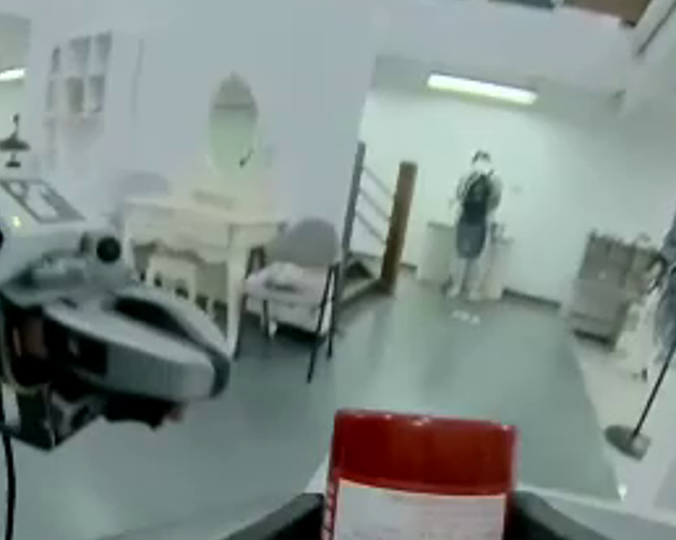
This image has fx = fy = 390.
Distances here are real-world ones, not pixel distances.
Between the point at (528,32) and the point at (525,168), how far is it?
I get 1.5 meters.

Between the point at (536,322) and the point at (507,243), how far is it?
I get 0.9 meters.

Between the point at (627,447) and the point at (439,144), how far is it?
I get 3.7 meters.

